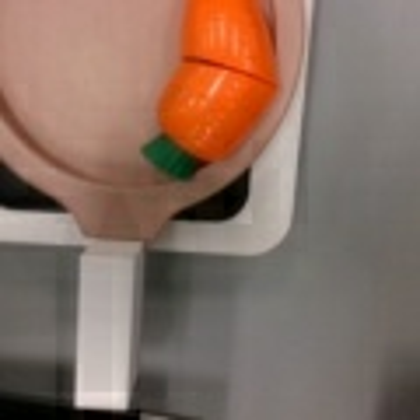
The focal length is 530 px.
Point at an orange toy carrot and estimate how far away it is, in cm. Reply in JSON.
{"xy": [218, 89], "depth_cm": 17.9}
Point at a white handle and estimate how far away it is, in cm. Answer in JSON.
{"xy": [106, 323], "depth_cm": 19.3}
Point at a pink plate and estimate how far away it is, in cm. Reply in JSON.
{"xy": [78, 106], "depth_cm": 21.8}
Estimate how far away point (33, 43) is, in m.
0.214
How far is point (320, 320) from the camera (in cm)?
27.5
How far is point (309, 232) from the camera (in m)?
0.267
